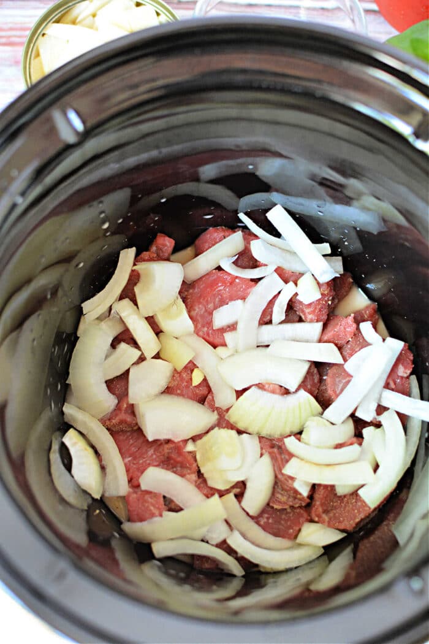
- the sliced white onion at pixel (177,522) depth (from camera): 498 mm
- Euclidean distance the spot at pixel (229,463) to the sliced white onion at pixel (177,522): 49 mm
- depth of the spot at pixel (40,378): 505 mm
- lens-to-spot at pixel (15,286) distance: 468 mm
- the spot at pixel (229,463) depth estimate: 517 mm
